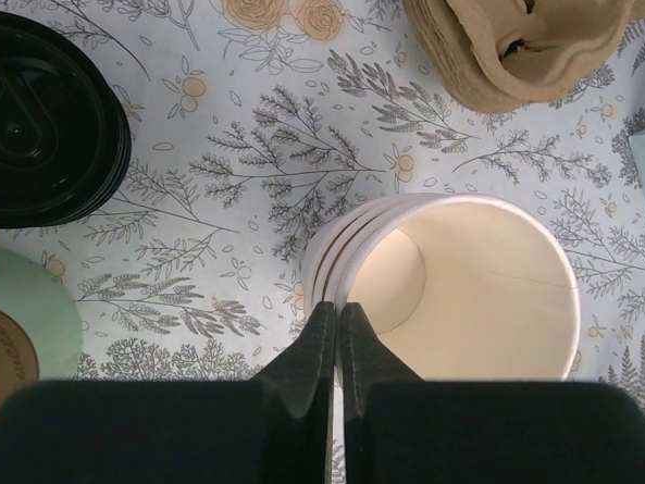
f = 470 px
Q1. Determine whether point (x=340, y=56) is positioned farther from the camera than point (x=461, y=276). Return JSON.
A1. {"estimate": true}

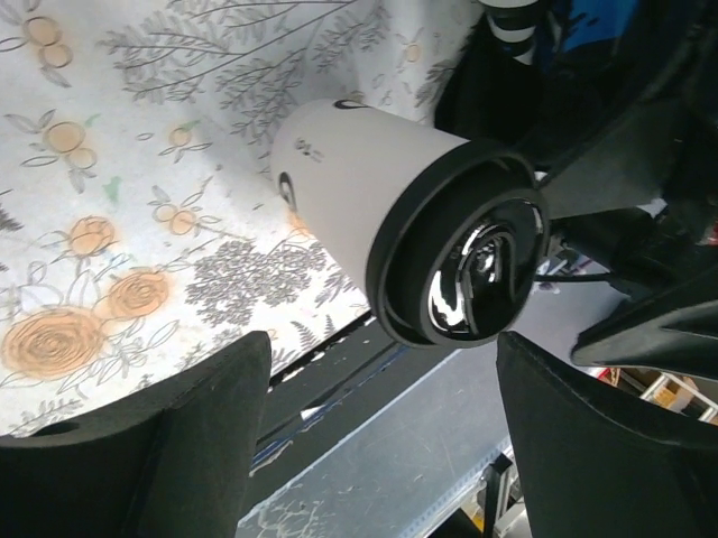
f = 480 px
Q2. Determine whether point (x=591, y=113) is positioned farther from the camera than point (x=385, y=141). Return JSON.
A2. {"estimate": true}

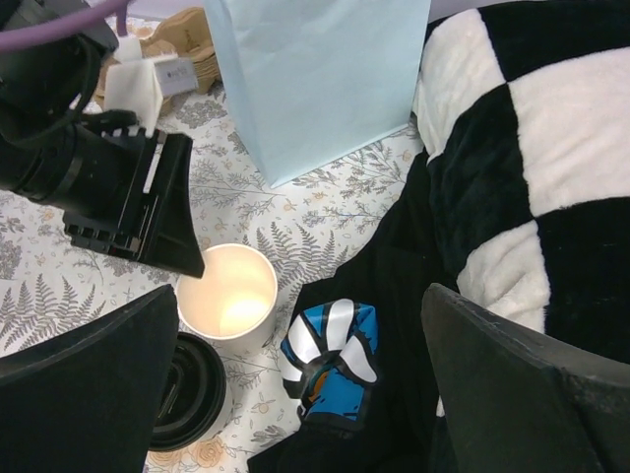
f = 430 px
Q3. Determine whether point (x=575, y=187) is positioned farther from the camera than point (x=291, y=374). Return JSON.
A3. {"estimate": false}

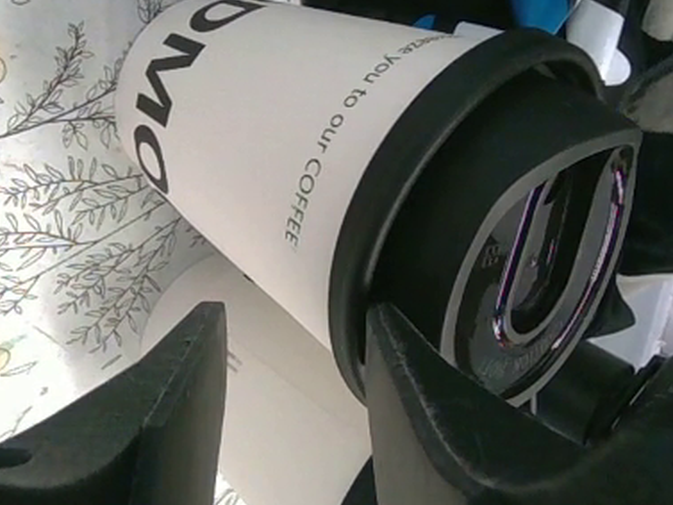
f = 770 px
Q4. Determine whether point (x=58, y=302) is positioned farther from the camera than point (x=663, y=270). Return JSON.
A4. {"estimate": false}

